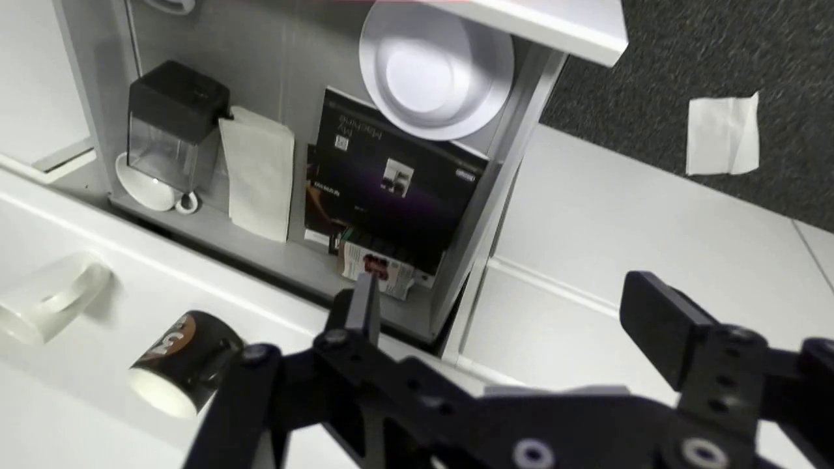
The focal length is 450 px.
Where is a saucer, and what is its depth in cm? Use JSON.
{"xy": [427, 72], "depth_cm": 42.4}
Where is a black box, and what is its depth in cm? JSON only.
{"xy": [391, 182], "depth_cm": 56.9}
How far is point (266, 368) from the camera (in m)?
0.104
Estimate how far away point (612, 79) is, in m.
1.054
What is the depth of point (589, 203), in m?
0.870
